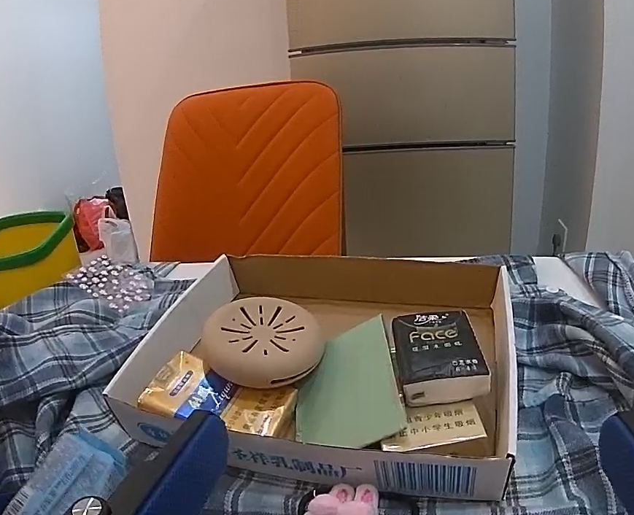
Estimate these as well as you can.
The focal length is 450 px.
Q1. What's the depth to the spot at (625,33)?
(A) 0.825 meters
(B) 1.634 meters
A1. (A)

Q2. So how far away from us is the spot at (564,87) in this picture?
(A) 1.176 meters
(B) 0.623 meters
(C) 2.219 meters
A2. (A)

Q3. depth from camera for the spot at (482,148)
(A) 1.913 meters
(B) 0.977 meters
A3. (B)

